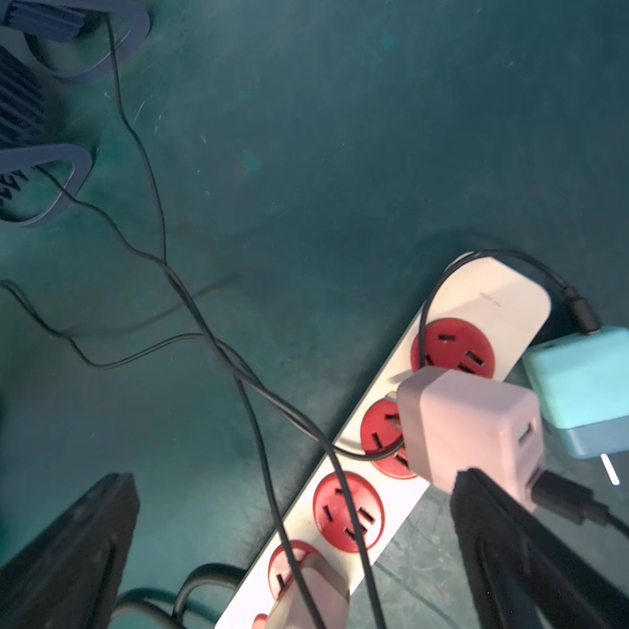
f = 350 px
Prompt: Camera distance of the loose pink adapter at pixel column 470, row 430?
Response: Maybe 13cm.

Prompt: Relative to my gripper, is the loose pink adapter at pixel column 470, row 430 on the left or the right?
Response: My answer: right.

